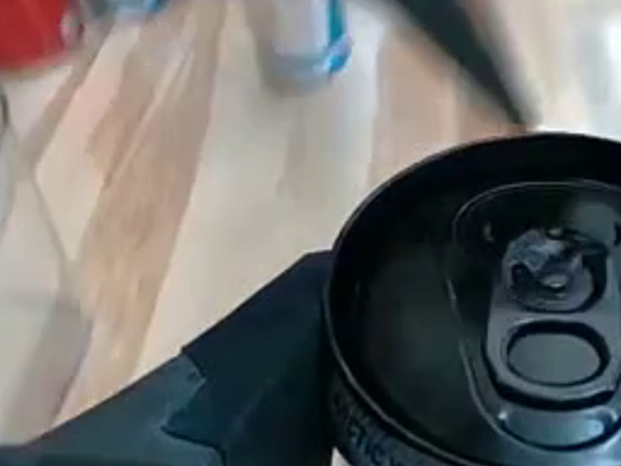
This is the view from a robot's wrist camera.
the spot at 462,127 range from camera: 39.2 cm.
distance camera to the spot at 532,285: 9.1 cm.
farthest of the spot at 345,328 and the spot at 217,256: The spot at 217,256.
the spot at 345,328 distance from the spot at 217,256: 27.9 cm.
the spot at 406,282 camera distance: 9.5 cm.
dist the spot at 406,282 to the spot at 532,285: 1.5 cm.
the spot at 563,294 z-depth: 8.9 cm.
